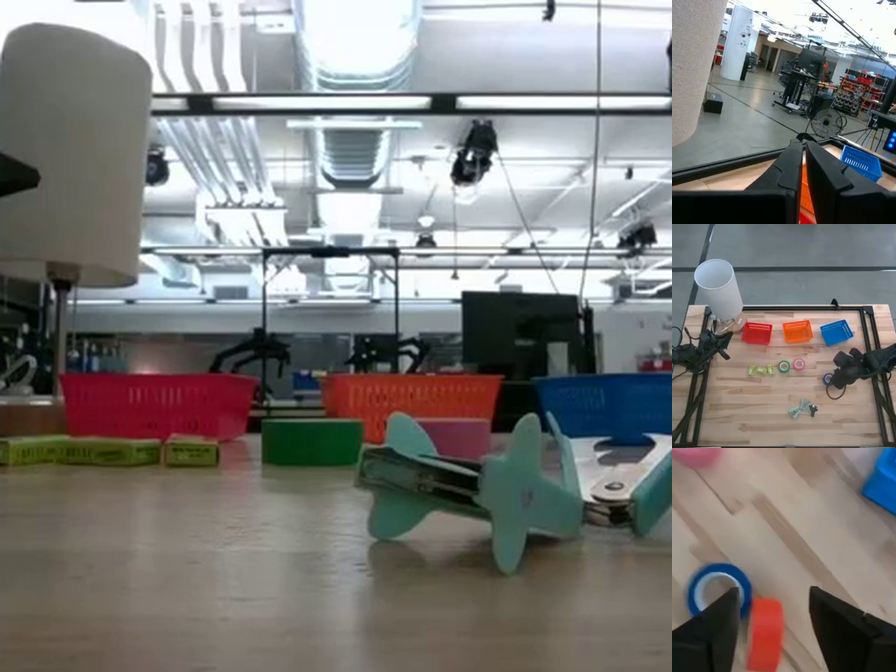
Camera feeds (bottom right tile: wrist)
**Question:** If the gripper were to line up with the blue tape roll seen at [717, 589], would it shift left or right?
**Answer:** left

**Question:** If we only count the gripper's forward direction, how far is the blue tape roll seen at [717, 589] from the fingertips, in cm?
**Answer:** 9.6

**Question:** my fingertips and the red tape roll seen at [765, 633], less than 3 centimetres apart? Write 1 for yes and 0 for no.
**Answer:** 0

